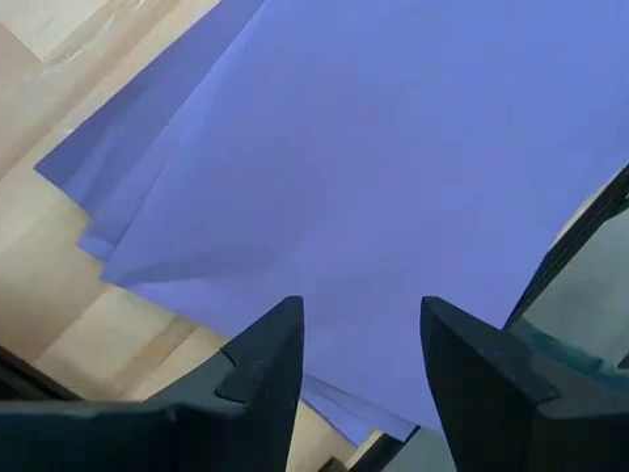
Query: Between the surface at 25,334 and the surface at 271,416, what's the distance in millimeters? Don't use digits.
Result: one hundred eighty-eight millimetres
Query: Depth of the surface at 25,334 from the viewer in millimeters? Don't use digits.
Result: two hundred two millimetres
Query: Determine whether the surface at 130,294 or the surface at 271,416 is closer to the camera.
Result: the surface at 271,416
